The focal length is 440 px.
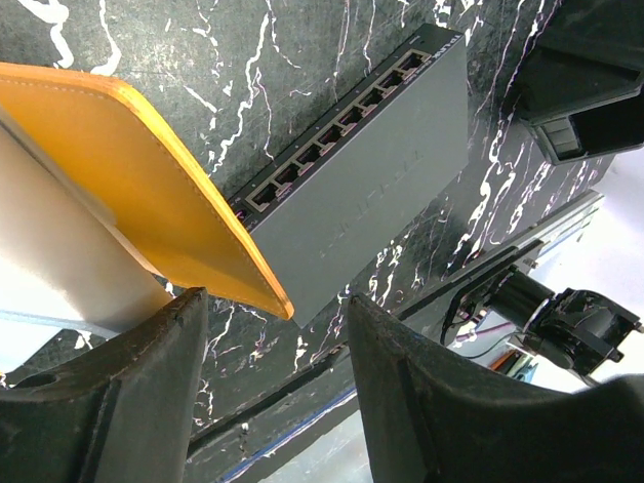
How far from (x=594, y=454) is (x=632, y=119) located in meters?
0.41

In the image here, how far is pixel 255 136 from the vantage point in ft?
0.67

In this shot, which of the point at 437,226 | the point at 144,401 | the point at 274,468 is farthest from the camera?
the point at 274,468

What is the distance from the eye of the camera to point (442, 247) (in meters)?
0.43

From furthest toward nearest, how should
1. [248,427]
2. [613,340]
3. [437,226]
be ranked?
[613,340]
[437,226]
[248,427]

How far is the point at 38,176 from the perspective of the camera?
4.63 inches

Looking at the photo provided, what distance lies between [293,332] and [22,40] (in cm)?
24.7

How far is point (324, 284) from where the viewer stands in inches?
10.41

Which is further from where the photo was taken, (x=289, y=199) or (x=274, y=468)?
(x=274, y=468)

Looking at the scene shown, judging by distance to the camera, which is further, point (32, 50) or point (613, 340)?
point (613, 340)

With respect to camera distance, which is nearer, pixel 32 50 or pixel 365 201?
pixel 32 50

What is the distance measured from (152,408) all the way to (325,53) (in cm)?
17.4

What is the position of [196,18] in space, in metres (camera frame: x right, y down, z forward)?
(-0.045, -0.080, 0.156)

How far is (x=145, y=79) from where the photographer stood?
0.15 m

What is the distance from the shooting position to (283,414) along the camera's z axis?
0.39 meters

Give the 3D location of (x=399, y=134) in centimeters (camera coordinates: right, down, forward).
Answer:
(4.0, -5.6, 23.6)

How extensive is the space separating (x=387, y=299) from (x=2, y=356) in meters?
0.31

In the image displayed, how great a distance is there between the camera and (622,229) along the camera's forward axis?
742 mm

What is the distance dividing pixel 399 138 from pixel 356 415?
0.38 m

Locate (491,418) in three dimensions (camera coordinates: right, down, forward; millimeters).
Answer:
(18, 19, 50)

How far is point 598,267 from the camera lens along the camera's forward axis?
79.3 centimetres

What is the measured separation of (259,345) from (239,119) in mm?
167

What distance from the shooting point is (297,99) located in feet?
0.69
